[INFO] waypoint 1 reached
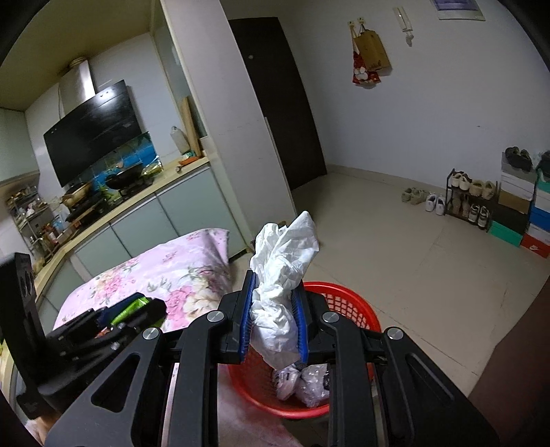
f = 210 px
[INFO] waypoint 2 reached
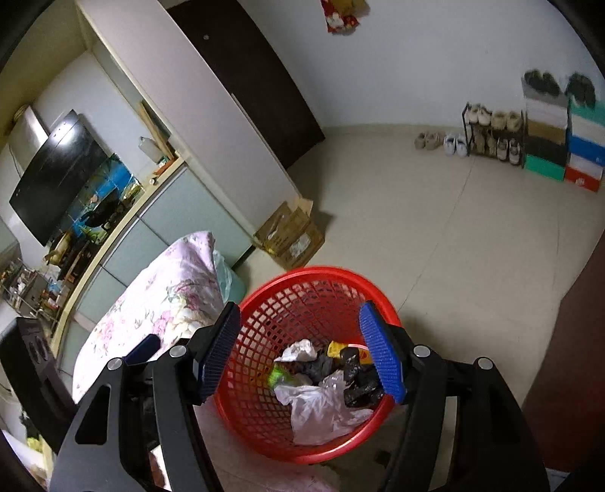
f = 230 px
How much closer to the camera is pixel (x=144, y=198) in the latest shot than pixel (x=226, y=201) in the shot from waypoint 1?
1.2ft.
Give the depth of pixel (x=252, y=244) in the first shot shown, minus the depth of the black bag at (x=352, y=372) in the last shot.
3.5ft.
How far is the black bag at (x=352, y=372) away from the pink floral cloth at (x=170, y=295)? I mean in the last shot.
1.0ft.
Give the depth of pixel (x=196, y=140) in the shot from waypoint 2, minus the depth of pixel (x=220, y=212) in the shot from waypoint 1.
-1.7ft.
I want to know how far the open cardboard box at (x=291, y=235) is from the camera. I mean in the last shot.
3.7ft.
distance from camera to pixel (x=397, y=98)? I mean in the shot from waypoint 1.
4.1ft.
